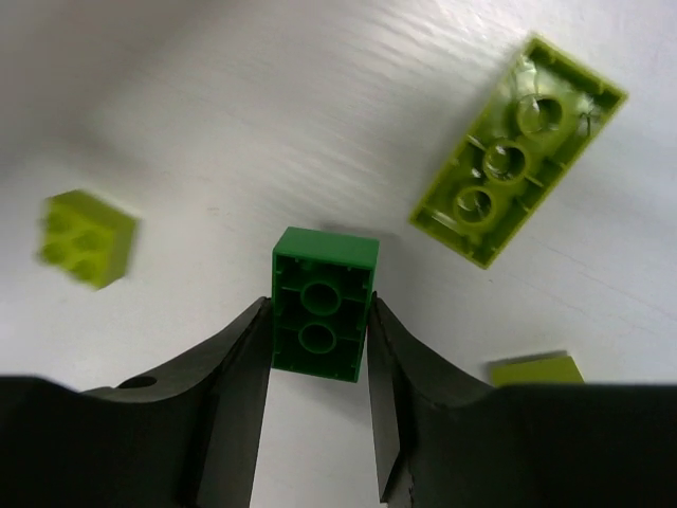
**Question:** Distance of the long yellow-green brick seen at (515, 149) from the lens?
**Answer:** 12.6 cm.

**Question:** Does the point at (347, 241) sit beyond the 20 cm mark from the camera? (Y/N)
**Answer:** N.

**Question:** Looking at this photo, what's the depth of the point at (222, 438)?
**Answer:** 7.8 cm.

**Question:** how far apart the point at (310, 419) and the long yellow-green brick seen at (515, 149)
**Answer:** 15.8 cm.

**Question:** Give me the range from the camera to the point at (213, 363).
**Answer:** 8.6 cm.

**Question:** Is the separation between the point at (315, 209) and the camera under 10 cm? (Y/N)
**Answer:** N.

